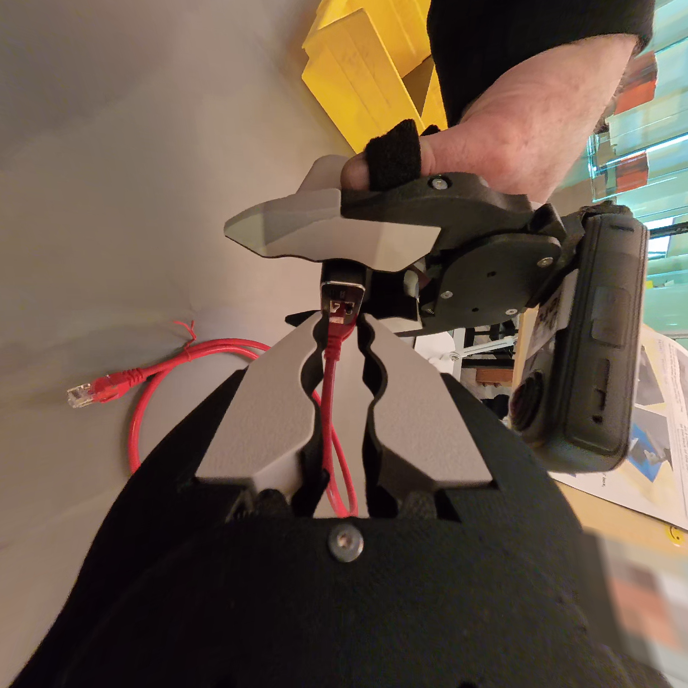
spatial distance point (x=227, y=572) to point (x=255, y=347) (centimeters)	23.8
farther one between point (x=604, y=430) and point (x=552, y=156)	point (x=552, y=156)
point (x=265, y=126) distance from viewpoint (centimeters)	29.9
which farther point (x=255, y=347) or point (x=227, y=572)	point (x=255, y=347)
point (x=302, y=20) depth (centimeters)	34.2
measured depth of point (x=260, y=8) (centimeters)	29.9
